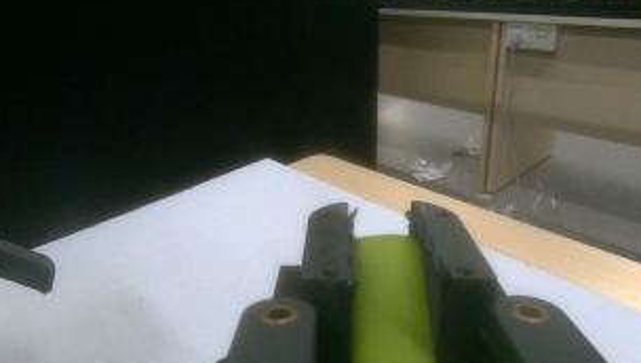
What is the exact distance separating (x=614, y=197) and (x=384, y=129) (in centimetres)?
122.8

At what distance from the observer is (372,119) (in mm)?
1529

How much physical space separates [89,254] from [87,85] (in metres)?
0.708

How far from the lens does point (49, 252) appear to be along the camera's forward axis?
48.4 centimetres

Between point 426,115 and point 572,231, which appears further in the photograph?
point 426,115

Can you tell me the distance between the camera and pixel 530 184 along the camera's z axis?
190.3cm

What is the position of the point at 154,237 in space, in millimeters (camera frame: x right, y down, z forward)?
(-176, 60, 494)

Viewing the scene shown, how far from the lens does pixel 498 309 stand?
0.070 metres

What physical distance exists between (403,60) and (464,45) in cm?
29.6

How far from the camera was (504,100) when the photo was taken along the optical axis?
1.691 meters

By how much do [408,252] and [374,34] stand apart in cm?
141.1

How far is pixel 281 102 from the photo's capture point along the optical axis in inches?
62.93

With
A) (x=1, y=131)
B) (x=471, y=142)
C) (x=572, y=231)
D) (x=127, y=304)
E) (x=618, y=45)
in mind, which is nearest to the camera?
(x=127, y=304)

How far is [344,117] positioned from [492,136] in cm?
61.2

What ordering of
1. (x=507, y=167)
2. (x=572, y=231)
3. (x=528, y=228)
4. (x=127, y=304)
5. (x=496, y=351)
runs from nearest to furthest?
1. (x=496, y=351)
2. (x=127, y=304)
3. (x=528, y=228)
4. (x=572, y=231)
5. (x=507, y=167)

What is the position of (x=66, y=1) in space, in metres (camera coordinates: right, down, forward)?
(-0.530, -0.376, 0.999)

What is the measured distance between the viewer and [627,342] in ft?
1.032

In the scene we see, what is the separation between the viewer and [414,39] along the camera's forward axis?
1.880 m

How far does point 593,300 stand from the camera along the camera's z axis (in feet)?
1.160

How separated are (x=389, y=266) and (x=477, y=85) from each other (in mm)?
1804

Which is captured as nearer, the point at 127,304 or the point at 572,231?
the point at 127,304

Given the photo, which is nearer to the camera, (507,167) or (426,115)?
(507,167)

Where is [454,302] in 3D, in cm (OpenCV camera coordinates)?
(2.3, 2.1, 7.6)
